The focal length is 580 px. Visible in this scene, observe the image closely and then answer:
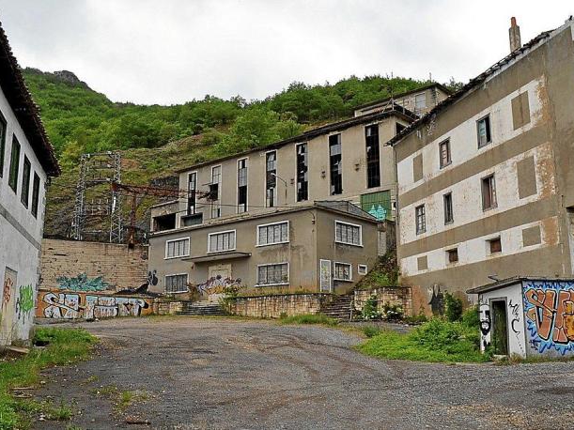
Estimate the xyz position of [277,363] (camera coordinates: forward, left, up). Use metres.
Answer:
(14.90, 0.24, -3.82)

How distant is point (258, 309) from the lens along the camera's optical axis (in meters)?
31.2

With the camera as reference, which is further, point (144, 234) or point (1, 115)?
point (144, 234)

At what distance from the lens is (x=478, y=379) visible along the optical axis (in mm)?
11923

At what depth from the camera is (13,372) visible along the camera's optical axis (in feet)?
36.6

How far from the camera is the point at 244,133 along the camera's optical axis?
7853cm

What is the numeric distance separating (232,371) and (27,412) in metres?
5.85

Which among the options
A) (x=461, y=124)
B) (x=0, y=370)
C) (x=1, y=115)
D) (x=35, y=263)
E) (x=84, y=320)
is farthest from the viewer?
(x=84, y=320)

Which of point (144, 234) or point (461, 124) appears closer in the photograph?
point (461, 124)

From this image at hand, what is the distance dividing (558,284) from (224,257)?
74.9 ft

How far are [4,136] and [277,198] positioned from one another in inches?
1339

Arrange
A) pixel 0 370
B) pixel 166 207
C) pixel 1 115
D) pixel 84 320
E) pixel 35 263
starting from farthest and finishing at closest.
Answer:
1. pixel 166 207
2. pixel 84 320
3. pixel 35 263
4. pixel 1 115
5. pixel 0 370

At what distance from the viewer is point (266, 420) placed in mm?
8392

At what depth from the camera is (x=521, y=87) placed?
22074mm

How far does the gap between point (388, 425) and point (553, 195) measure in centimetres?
1493

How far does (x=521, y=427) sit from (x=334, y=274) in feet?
81.1

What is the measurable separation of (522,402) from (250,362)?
7362mm

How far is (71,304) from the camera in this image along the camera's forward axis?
35.0 meters

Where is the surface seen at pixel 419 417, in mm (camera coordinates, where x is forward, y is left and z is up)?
(8552, -1954, -2986)

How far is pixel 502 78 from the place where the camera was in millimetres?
23139

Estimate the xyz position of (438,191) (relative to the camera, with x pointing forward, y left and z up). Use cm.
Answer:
(2709, -707, 112)

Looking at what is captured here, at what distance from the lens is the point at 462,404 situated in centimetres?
945

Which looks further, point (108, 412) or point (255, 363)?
point (255, 363)
